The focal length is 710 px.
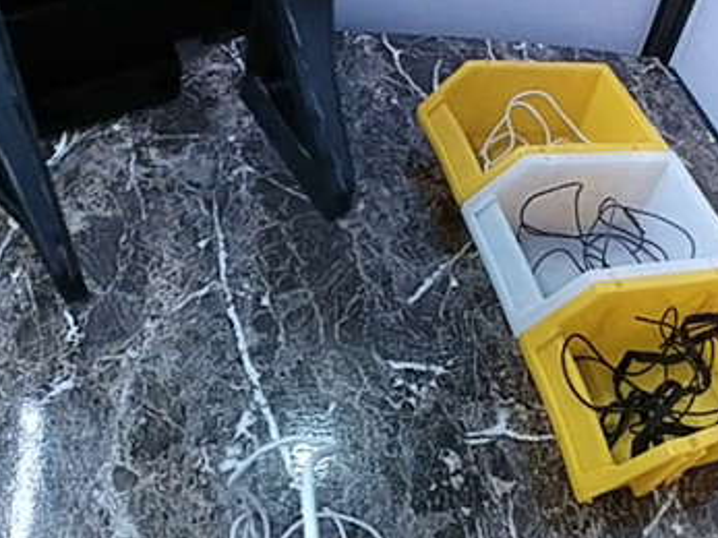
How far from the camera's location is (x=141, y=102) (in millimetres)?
211

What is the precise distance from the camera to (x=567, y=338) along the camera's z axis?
448mm

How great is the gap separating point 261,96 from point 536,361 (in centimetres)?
30.1

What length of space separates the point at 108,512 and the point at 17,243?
23.3cm

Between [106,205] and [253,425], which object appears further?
[106,205]

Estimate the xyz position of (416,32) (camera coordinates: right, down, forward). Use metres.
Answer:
(0.070, -0.280, 0.809)

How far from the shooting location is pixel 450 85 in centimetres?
58.6

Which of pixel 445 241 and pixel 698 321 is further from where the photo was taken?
pixel 445 241

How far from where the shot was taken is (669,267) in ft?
1.480

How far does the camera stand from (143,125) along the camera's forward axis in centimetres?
60.1

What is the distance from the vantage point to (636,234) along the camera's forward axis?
0.565m

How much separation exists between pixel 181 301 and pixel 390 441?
17.5 centimetres

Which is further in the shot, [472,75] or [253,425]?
[472,75]

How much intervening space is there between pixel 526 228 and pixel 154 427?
1.029ft

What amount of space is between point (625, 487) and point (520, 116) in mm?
337

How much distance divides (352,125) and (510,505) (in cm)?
36.3

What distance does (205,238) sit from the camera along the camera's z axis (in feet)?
1.714

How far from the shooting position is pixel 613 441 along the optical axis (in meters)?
0.442

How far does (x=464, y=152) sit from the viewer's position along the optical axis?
1.817 ft

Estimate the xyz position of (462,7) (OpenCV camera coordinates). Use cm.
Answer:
(12.3, -30.5, 78.8)

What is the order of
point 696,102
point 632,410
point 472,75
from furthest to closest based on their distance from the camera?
point 696,102
point 472,75
point 632,410

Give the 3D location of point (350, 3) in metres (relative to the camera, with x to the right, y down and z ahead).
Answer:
(-0.007, -0.301, 0.766)

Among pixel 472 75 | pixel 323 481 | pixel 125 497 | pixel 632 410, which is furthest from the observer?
pixel 472 75
